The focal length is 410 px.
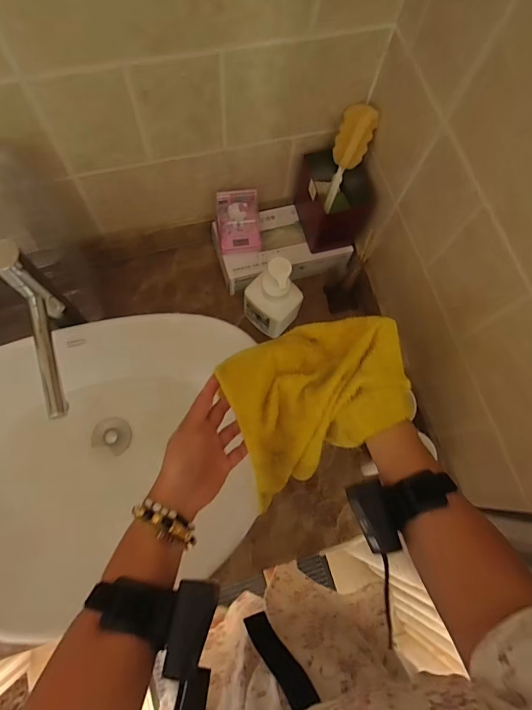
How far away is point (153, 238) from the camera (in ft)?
2.578

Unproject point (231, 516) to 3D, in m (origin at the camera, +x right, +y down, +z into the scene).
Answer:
(-0.046, 0.213, 0.538)

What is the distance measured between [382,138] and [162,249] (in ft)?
1.423

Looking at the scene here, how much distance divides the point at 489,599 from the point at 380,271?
495 mm

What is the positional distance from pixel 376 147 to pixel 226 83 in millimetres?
238

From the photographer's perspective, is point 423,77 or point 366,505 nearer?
point 366,505

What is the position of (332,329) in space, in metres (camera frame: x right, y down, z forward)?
(0.087, -0.033, 0.533)

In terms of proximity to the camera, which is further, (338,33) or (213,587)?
(338,33)

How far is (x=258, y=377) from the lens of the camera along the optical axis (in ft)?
1.567

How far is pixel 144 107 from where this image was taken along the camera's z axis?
514mm

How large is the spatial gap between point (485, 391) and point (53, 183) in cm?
65.6

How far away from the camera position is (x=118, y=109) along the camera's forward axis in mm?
504

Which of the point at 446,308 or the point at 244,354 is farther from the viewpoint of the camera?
the point at 446,308

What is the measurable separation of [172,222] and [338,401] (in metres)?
0.466

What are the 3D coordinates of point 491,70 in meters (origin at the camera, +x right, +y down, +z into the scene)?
(0.213, -0.268, 0.383)

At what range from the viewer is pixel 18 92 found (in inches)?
17.91

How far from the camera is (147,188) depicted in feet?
2.116

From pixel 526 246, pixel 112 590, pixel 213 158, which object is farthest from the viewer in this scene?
pixel 213 158

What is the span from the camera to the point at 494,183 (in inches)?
16.33

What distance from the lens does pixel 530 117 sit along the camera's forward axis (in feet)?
1.175

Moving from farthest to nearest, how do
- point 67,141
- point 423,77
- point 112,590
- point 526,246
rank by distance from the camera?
point 67,141 > point 423,77 > point 526,246 > point 112,590

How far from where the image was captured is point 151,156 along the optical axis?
0.591 m

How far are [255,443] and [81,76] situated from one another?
0.457m
